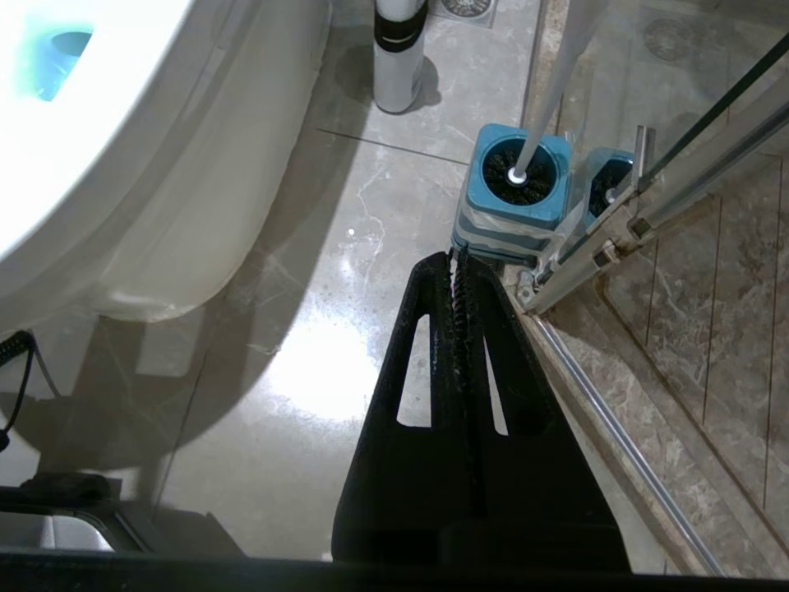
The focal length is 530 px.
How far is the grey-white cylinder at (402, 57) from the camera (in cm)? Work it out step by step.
True span ≈ 6.3 cm
Opposite edges: (373, 57), (423, 57)
Span in the image = 423 - 373 = 50 px
Distance from the camera = focal length × true span / span in the image = 530 × 6.3 / 50 = 66.8 cm
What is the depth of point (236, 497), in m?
0.623
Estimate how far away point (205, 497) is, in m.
0.621
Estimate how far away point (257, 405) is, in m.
0.652
